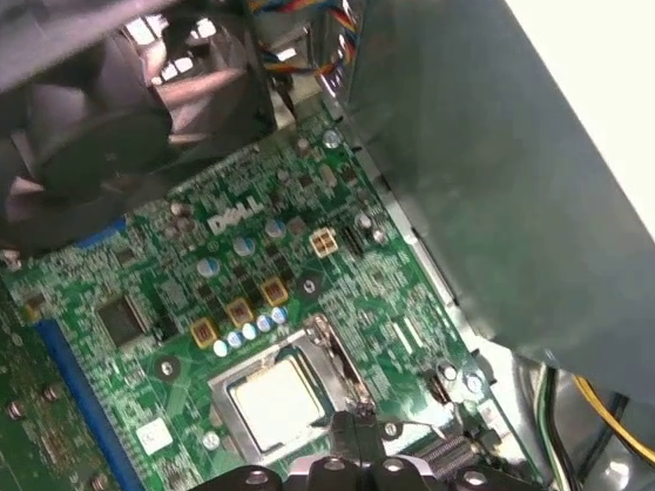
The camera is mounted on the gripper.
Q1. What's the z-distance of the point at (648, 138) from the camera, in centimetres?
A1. 8.0 centimetres.

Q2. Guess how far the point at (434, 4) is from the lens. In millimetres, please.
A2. About 103 millimetres from the camera.

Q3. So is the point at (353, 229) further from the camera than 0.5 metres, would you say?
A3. nope

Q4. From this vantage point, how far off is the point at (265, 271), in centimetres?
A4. About 21.7 centimetres.

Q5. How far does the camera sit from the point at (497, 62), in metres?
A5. 0.093 metres or so.

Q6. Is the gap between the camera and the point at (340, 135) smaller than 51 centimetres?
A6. yep

